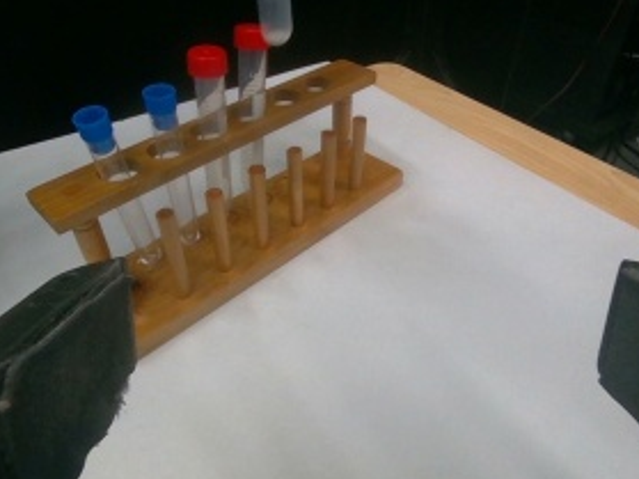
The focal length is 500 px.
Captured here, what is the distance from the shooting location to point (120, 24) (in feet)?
3.14

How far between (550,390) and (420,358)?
68mm

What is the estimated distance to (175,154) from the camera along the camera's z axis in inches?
11.00

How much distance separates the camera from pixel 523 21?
1.35 m

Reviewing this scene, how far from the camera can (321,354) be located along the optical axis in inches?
10.90

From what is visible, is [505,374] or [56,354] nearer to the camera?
[56,354]

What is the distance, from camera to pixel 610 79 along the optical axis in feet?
4.67

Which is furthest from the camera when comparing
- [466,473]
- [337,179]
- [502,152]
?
[502,152]

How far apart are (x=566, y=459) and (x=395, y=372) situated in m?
0.09

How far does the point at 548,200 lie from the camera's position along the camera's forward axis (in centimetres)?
38.4

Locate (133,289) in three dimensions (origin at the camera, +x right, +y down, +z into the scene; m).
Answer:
(-0.111, 0.030, 0.296)

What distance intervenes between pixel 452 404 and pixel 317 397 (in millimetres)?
69

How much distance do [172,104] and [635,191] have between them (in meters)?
0.39

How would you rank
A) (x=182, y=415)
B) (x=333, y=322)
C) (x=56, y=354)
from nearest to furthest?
(x=56, y=354)
(x=182, y=415)
(x=333, y=322)

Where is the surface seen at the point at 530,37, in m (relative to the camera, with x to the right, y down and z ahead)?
(0.572, -0.547, 1.363)

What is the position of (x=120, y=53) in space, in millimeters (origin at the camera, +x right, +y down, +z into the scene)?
(-394, -366, 985)

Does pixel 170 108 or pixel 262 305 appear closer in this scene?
pixel 170 108

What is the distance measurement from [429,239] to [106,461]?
0.784 feet

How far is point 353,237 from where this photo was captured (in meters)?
0.35

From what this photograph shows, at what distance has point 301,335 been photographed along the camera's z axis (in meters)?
0.29

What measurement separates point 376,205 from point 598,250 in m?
0.16

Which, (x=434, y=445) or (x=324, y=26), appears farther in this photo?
(x=324, y=26)

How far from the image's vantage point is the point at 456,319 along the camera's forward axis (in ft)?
0.97
